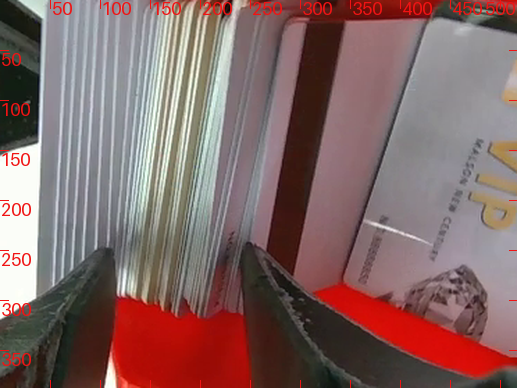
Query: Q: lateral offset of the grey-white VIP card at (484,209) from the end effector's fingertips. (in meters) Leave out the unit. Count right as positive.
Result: 0.082
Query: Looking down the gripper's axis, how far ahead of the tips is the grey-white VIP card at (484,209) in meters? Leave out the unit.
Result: 0.008
